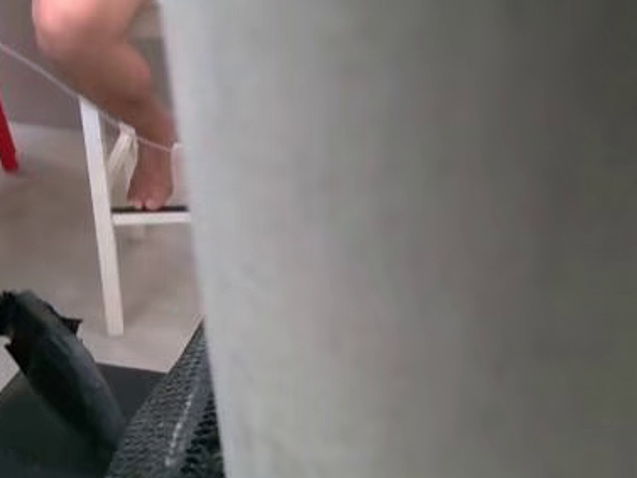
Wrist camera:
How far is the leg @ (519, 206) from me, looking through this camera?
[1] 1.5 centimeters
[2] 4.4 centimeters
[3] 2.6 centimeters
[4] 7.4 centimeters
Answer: 2
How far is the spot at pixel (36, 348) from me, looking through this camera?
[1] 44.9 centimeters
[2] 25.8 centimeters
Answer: 2
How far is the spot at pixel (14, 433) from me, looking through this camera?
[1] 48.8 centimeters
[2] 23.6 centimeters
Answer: 2
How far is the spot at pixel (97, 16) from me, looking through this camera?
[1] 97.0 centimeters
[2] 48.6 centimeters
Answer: 1
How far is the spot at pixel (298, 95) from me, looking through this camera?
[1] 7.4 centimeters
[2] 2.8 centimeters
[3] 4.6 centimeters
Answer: 3
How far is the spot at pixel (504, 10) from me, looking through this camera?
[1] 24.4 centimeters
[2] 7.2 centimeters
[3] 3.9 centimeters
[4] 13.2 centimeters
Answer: 3
